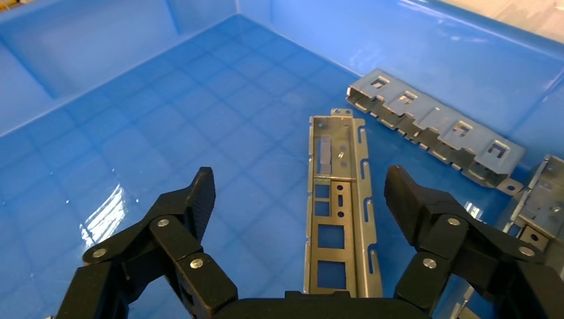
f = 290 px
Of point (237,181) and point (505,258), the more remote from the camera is point (237,181).
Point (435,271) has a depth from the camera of 85 mm.
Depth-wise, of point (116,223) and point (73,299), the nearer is point (73,299).
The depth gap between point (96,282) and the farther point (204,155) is 167 mm.
